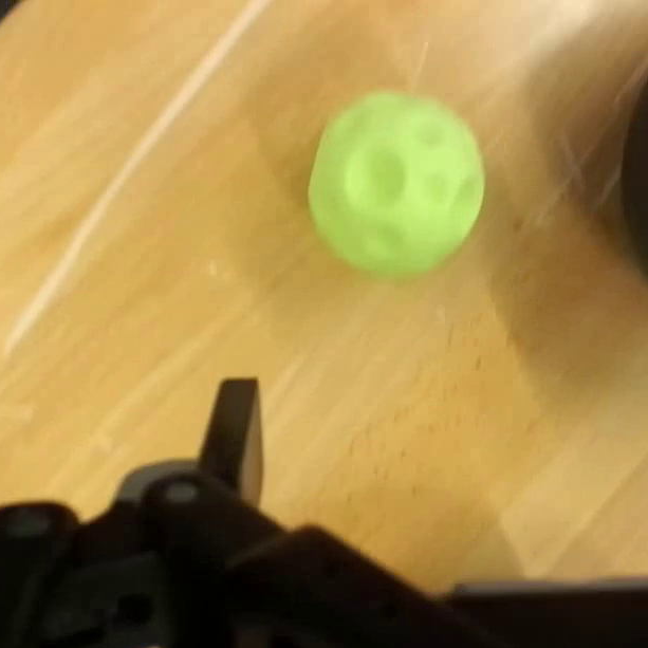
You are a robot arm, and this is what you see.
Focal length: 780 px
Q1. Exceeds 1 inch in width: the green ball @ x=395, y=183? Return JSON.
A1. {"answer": true}

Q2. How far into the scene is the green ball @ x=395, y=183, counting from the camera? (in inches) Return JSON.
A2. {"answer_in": 9.9}

